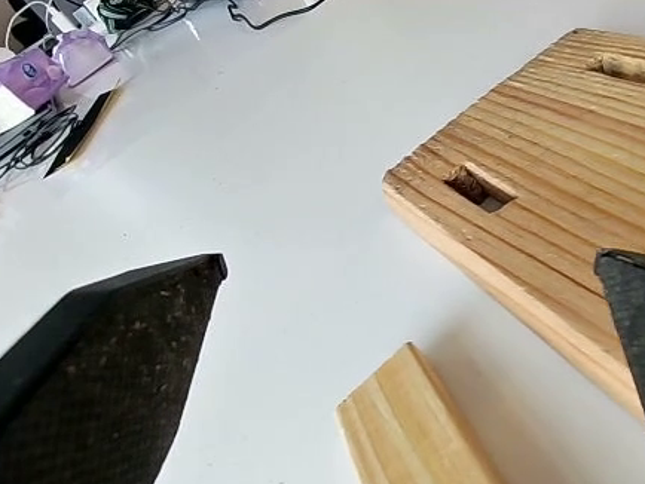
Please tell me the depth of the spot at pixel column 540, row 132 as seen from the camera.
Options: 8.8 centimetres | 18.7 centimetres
18.7 centimetres
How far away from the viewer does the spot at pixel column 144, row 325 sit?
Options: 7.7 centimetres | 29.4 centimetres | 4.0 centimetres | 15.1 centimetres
7.7 centimetres
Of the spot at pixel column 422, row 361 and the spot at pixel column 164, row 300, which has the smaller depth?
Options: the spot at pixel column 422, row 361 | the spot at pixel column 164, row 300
the spot at pixel column 164, row 300
